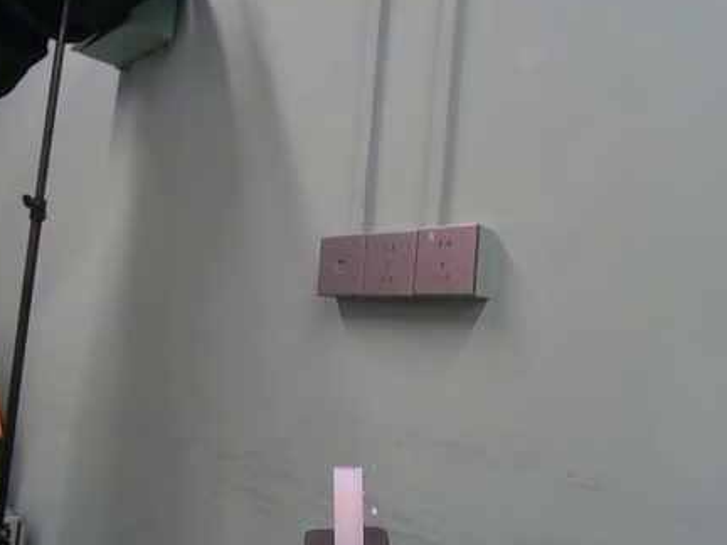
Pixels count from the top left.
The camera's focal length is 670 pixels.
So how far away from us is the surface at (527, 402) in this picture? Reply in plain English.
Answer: Around 768 millimeters.
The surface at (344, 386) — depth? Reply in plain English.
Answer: The depth is 950 millimeters.
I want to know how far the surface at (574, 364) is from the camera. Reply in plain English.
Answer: About 738 millimeters.
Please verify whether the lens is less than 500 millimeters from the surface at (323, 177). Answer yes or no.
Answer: no
